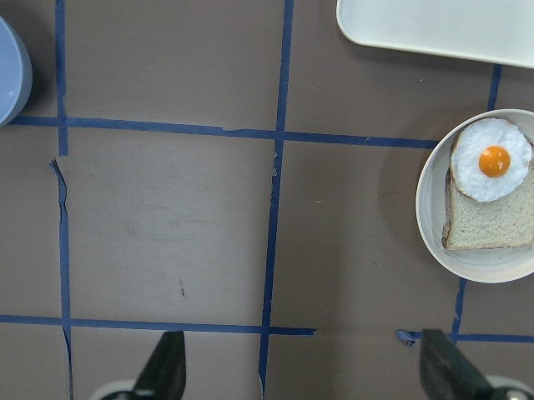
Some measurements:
**Question:** In this picture, the bread seen at <501, 222> is left of the gripper or right?
**Answer:** Right.

**Question:** Along the direction of approach, how far does the bread seen at <501, 222> lie ahead of the tips?
**Answer:** 291 millimeters.

